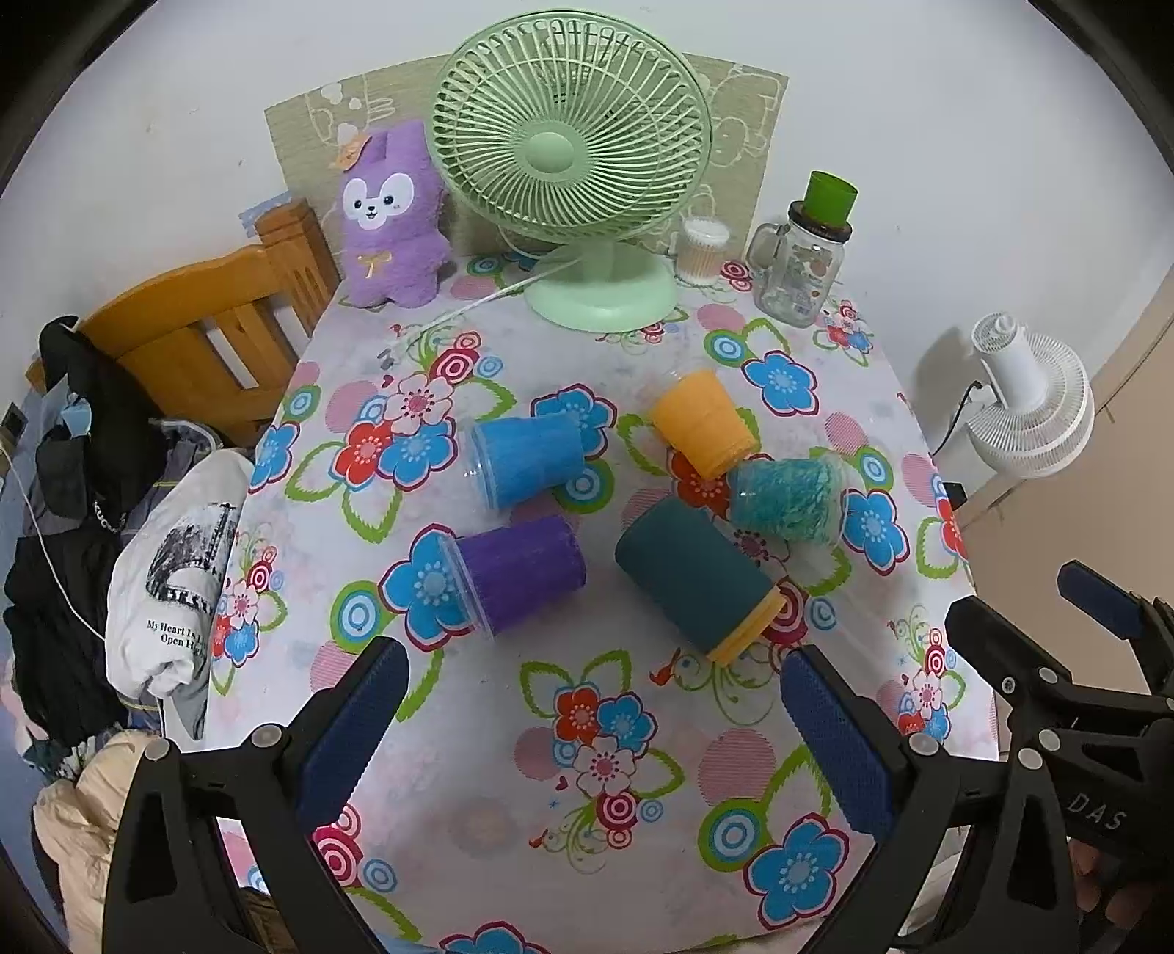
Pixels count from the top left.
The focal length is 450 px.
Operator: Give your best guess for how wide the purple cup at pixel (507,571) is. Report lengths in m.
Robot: 0.057
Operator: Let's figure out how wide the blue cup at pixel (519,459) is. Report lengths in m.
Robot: 0.058
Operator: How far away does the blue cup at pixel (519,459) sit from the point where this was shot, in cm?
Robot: 30.6
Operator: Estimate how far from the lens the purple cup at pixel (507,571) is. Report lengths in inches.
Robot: 10.3
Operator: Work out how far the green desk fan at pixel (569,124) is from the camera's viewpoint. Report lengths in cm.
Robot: 21.5
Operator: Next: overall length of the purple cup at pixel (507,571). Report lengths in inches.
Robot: 3.1
